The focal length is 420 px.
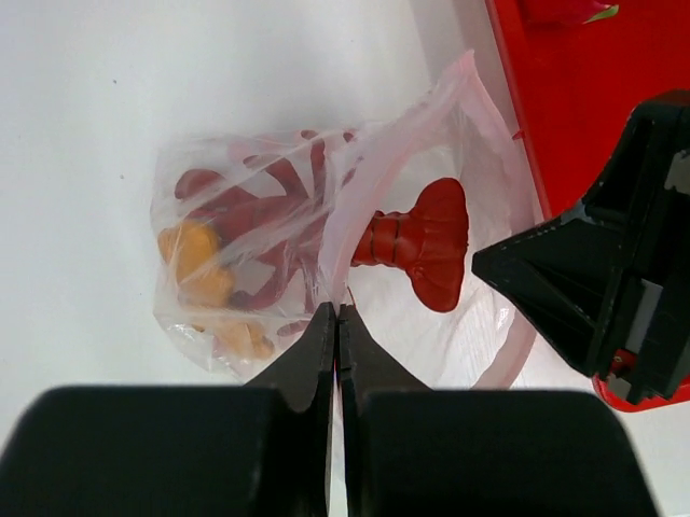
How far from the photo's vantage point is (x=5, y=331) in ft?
1.435

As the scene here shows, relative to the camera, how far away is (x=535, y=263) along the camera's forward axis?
158 millimetres

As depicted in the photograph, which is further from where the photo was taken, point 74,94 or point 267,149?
point 74,94

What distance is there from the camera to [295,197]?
34.1 centimetres

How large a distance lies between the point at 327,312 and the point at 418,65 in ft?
1.014

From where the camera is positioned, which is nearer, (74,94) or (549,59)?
(549,59)

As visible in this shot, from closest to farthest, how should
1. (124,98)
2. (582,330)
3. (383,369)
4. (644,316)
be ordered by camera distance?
(383,369), (644,316), (582,330), (124,98)

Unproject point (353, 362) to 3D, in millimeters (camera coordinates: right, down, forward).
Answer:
(1, 22, 95)

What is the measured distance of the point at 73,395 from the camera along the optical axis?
0.112 feet

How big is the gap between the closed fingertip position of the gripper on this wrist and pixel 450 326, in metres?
0.242

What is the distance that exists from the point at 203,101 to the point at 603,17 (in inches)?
13.35

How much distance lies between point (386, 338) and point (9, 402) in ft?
1.341

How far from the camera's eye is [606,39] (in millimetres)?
344

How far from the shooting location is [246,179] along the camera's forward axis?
0.359 metres

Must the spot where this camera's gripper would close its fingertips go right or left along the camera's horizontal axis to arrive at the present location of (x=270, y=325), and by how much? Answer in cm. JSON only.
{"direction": "left", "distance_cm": 6.0}

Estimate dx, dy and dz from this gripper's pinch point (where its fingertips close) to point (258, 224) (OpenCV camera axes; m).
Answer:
(-0.069, -0.050, 0.190)

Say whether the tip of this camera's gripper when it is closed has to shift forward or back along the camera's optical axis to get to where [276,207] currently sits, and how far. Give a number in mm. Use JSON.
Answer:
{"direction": "forward", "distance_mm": 193}

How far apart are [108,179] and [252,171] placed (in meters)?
0.164

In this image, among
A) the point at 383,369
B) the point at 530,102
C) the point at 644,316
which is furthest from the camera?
the point at 530,102

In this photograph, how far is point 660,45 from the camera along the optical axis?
0.340 m

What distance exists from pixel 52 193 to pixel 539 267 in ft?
1.510

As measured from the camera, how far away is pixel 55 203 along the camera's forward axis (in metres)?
0.421

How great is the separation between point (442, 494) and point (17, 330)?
54.0cm

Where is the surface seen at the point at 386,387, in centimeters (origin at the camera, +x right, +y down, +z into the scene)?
(0.8, 2.4, 8.1)

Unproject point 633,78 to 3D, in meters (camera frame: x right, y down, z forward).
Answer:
(0.237, -0.153, 0.344)

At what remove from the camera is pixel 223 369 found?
1.250 feet

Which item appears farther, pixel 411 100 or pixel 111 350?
pixel 111 350
